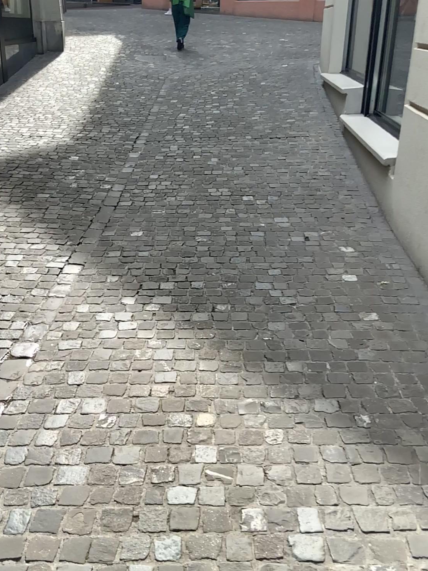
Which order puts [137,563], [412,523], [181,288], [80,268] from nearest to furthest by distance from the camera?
[137,563] → [412,523] → [181,288] → [80,268]

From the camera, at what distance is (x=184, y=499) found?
205 centimetres

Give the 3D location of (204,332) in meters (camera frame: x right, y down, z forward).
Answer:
(-0.05, 0.24, 3.11)

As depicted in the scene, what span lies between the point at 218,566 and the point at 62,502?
22.4 inches

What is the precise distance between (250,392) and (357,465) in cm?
58

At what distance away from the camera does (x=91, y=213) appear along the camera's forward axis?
15.6 ft

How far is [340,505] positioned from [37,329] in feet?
5.87

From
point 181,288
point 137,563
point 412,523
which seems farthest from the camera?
point 181,288

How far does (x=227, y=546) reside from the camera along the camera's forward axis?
73.7 inches

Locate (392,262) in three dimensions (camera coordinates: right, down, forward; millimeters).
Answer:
(1138, -144, 3940)

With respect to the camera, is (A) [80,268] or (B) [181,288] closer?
(B) [181,288]

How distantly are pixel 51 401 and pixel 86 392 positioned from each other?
15 centimetres

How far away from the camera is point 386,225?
448 cm

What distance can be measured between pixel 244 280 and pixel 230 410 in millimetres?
1302

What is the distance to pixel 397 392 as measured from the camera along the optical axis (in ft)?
8.62

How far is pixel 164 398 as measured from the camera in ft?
8.49

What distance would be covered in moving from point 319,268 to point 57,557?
2.49 meters

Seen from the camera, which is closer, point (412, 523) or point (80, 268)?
point (412, 523)

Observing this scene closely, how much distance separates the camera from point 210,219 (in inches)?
183

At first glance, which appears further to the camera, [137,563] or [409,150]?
[409,150]

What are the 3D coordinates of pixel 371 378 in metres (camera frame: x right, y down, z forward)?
(0.70, 0.41, 2.73)

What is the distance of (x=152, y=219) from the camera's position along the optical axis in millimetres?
4643

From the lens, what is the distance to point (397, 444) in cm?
232
